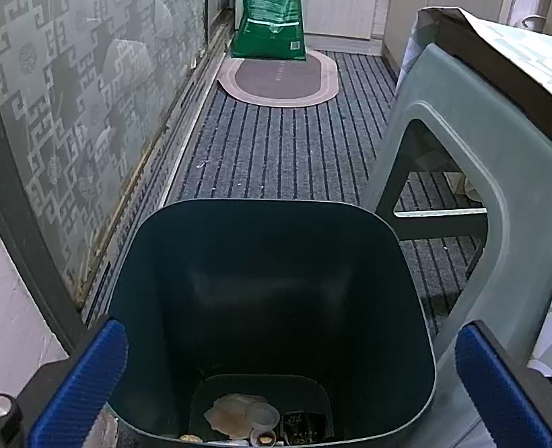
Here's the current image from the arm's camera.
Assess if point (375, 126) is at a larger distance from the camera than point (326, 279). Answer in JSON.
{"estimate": true}
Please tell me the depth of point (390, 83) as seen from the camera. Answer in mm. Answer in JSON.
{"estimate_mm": 1317}
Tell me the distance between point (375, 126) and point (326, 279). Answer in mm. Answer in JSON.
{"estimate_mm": 756}
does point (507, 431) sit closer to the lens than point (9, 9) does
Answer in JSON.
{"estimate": true}
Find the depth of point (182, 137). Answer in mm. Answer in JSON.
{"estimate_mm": 842}
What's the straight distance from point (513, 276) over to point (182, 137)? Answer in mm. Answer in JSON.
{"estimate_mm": 742}
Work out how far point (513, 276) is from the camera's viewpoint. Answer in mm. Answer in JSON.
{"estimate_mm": 218}
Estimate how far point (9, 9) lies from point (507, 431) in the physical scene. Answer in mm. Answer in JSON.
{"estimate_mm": 379}
